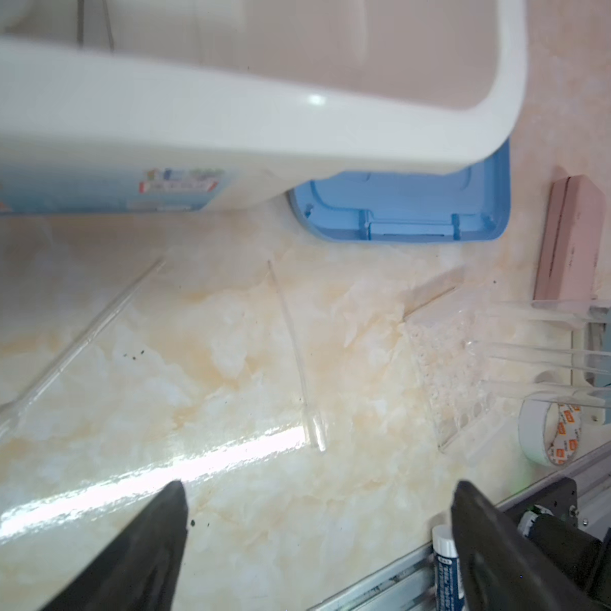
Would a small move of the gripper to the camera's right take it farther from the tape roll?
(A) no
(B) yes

A

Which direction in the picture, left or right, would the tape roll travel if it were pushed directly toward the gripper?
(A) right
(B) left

B

